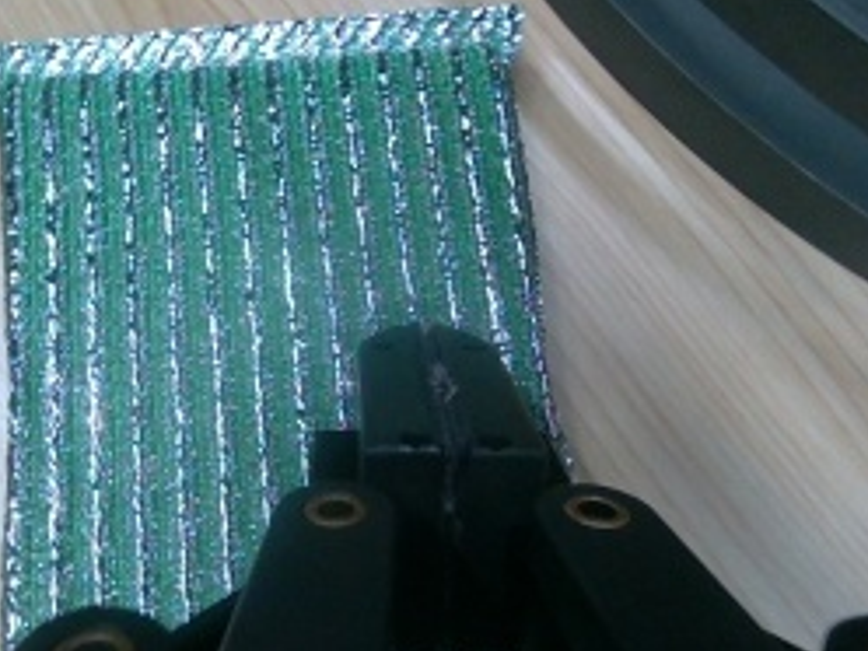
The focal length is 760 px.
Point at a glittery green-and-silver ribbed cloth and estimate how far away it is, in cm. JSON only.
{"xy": [267, 187], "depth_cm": 12.0}
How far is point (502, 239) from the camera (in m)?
0.122
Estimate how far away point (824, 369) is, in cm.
12.8
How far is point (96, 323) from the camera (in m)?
0.112
